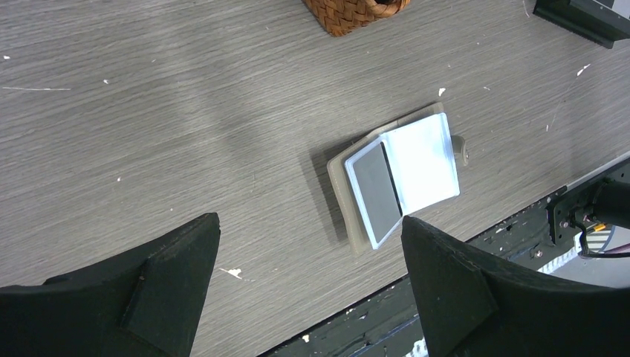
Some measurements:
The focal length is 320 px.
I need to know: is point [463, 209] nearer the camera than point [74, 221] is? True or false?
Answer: false
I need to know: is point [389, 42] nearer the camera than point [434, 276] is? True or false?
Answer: false
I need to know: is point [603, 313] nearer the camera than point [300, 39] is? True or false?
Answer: true
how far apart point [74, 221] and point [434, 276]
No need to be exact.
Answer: 26 centimeters
